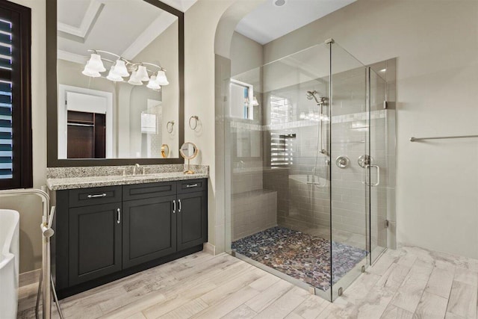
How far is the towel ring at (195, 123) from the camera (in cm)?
294.2
